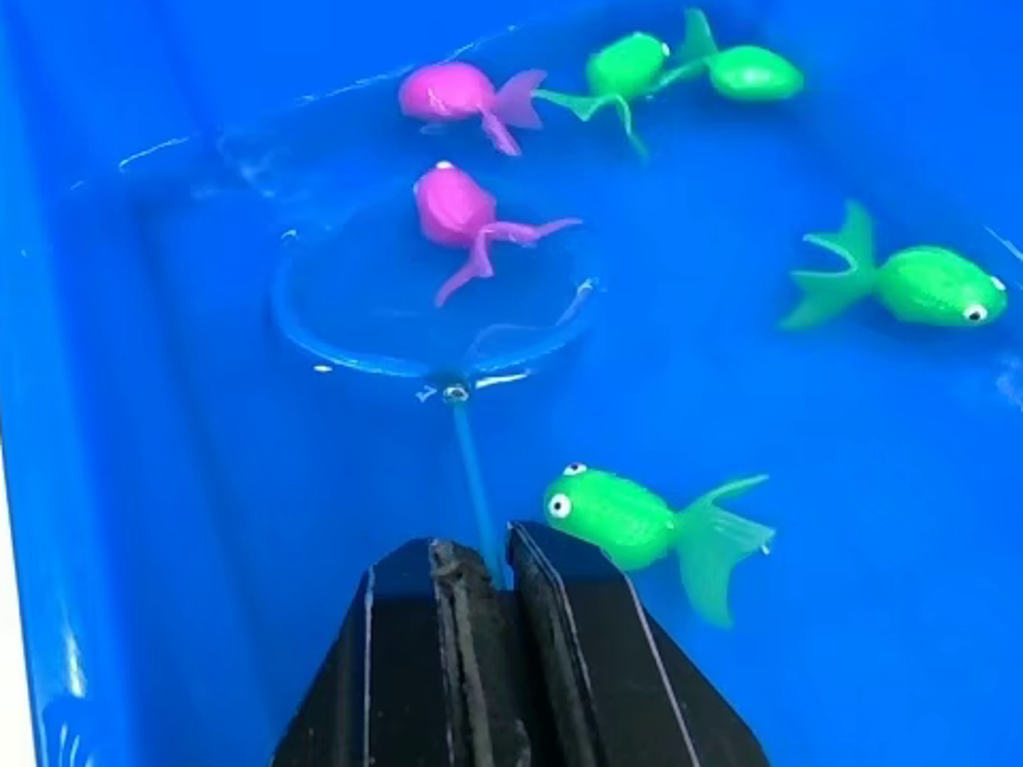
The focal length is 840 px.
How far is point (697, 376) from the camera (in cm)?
17.4
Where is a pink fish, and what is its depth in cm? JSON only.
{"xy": [440, 92], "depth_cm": 20.4}
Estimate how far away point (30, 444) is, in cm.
9.6
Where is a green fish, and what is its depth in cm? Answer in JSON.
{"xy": [602, 508], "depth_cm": 14.6}
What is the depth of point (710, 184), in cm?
20.0
